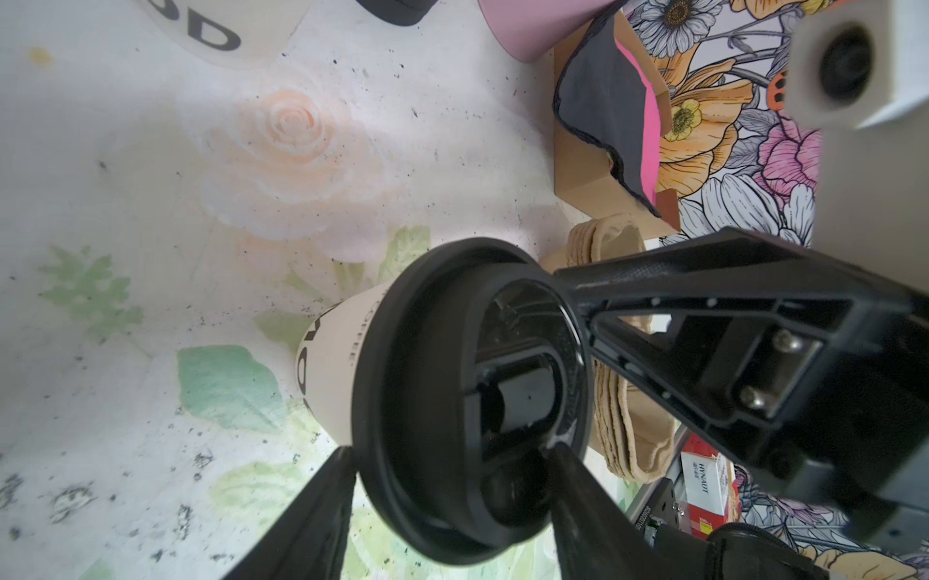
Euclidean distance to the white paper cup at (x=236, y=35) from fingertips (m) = 0.184
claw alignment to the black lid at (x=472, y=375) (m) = right: 0.004 / up: 0.037
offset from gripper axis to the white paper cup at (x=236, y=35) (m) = left: 0.095 / up: 0.114
